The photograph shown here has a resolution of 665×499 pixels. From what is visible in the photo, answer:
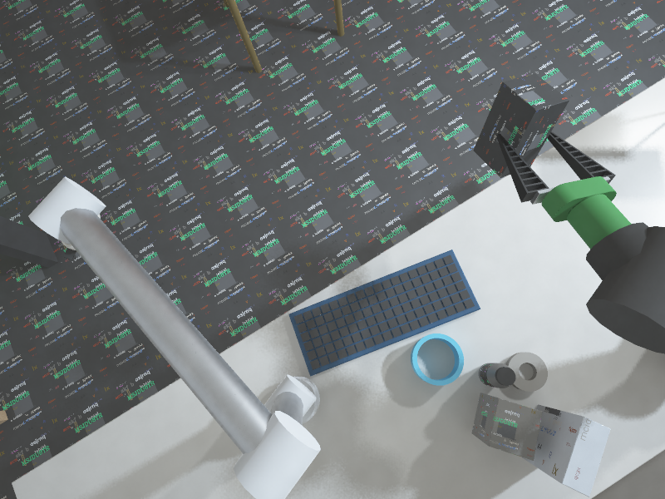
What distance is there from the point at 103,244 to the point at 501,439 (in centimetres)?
65.5

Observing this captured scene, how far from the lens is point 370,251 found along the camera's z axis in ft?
5.223

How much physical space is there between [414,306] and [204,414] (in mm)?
469

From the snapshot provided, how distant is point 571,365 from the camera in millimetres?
820

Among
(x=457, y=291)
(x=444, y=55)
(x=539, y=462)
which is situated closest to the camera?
(x=539, y=462)

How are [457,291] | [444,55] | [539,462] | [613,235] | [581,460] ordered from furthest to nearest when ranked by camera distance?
[444,55] > [457,291] > [539,462] > [581,460] > [613,235]

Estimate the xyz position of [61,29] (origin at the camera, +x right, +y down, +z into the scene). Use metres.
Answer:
(-1.239, -1.007, 1.997)

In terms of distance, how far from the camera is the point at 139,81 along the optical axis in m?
1.881

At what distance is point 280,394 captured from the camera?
736mm

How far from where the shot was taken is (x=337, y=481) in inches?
31.92

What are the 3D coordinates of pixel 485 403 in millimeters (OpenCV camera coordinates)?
(269, 272, 770)

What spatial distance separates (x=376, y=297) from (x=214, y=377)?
43.2 cm

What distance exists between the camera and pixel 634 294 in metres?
0.465

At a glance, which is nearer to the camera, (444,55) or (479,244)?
(479,244)

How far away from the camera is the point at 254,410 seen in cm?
49.4

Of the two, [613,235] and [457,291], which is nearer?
[613,235]

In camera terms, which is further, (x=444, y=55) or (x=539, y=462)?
(x=444, y=55)

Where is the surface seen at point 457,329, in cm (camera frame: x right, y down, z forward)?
(24.6, 15.8, 85.7)

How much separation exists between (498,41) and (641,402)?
1478mm

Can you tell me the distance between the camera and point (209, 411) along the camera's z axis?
50.4cm

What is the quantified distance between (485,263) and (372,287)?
0.765ft

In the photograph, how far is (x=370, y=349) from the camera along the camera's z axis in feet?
2.791

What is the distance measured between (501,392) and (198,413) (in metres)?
0.590
